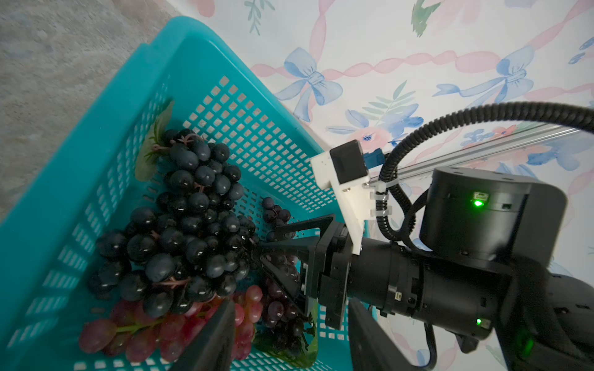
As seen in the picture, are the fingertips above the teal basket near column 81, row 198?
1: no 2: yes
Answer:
1
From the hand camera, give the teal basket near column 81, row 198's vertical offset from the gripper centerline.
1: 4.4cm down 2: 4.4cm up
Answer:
2
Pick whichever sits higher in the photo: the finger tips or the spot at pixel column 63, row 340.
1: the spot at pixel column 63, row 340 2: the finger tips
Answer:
2
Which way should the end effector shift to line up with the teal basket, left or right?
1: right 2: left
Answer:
2
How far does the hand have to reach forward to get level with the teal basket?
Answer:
1.7cm
